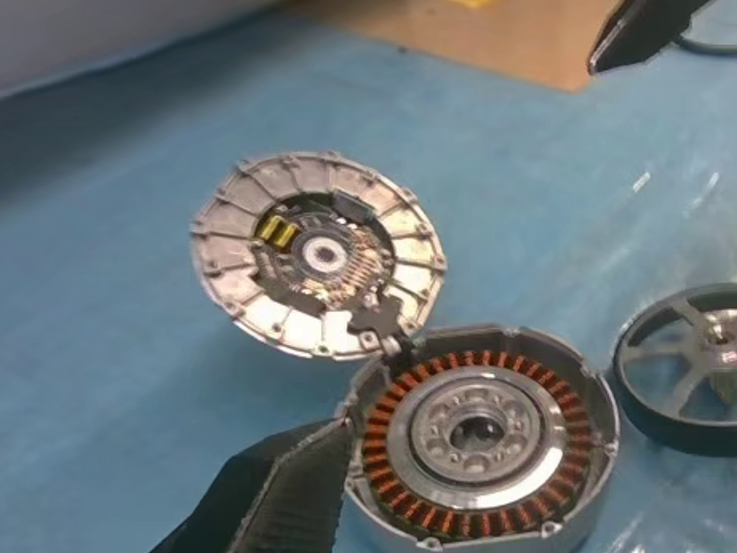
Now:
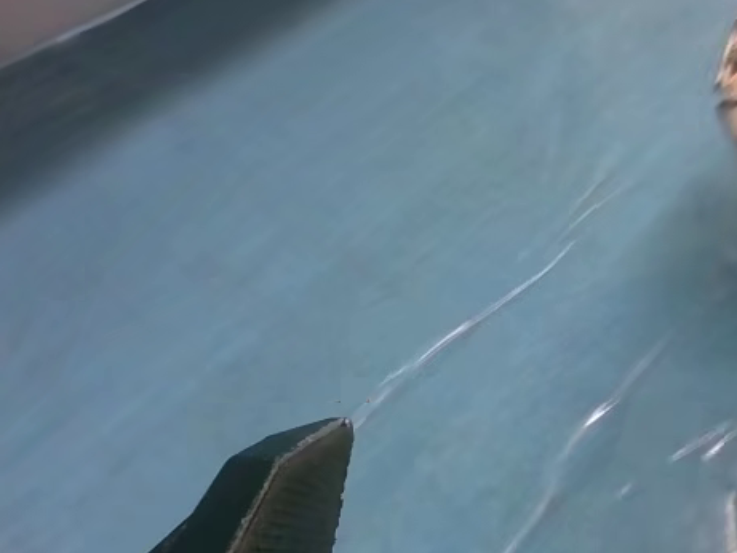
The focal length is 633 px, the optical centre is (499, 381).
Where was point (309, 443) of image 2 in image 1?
on the gripper
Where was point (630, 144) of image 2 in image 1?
hidden
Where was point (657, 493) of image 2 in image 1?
out of view
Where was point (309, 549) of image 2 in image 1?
on the gripper
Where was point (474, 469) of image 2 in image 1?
out of view
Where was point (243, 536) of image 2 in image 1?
on the gripper
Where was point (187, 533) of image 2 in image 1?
on the gripper
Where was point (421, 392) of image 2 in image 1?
out of view
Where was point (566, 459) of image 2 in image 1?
out of view
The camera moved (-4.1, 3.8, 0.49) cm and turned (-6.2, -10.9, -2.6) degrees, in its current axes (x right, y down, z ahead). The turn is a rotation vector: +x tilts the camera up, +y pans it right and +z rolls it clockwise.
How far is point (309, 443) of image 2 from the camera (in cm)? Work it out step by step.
In image 1: it moves with the camera, so can't triangulate
Estimated depth ≈ 8.7 cm
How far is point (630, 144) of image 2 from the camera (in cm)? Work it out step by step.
In image 1: hidden, so can't triangulate
Estimated depth ≈ 29.0 cm
